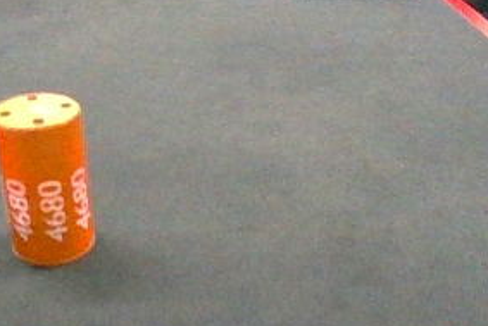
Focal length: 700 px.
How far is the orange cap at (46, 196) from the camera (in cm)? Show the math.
Actual size: about 9.0 cm
Edges: (32, 94), (56, 266)
Apparent size = sqrt((56 - 32)^2 + (266 - 94)^2) = 174 px
Depth = focal length * actual size / apparent size = 700 * 9.0 / 174 = 36.2 cm
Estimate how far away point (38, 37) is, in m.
0.776
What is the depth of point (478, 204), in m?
0.442
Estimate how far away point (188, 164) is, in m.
0.484
